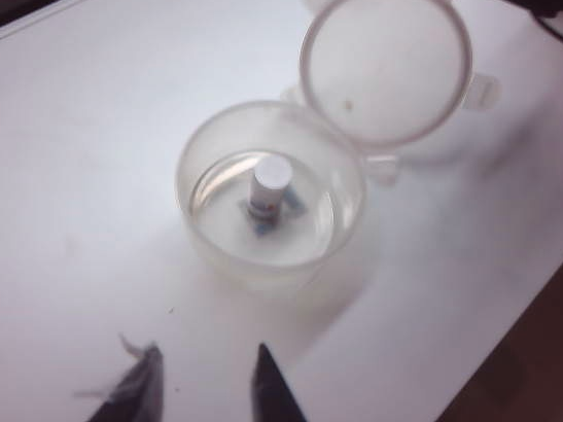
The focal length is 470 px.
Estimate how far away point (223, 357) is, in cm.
37.6
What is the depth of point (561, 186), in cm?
48.3
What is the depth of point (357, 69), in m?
0.419
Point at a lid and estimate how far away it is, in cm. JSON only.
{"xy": [385, 61], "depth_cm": 41.2}
